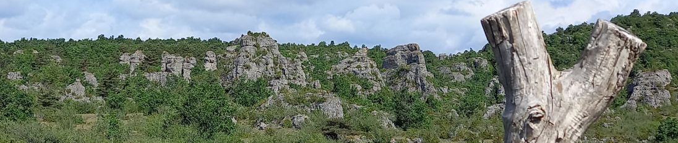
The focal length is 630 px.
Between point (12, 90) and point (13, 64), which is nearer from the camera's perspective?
point (12, 90)

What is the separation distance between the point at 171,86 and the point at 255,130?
1033 inches

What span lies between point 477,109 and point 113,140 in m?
48.5

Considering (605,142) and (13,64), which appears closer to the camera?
(605,142)

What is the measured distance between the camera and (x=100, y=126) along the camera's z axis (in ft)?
141

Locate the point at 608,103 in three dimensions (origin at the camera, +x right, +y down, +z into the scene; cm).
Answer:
(167, 20, 429)

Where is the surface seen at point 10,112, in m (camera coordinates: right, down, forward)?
(-24.78, 3.13, 44.75)

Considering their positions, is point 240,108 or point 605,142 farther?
point 240,108

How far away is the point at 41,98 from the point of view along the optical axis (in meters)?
56.5

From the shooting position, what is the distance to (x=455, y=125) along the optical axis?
6424 cm

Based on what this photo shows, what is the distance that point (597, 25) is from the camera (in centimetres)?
430

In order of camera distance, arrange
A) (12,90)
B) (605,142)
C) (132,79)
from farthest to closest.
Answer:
(132,79) → (12,90) → (605,142)

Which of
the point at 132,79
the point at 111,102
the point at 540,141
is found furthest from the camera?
the point at 132,79

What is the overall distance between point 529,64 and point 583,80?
33 centimetres

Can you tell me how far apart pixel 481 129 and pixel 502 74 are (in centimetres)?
5826

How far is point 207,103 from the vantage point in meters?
48.5

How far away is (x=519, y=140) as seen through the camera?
429cm

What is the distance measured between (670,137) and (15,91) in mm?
49667

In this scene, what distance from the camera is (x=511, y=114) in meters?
4.36

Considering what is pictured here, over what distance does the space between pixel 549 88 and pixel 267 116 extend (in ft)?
188

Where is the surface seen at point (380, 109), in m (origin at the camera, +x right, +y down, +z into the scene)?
(4.38, 4.24, 72.31)

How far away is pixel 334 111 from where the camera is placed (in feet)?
224

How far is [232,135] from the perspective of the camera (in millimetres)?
44080
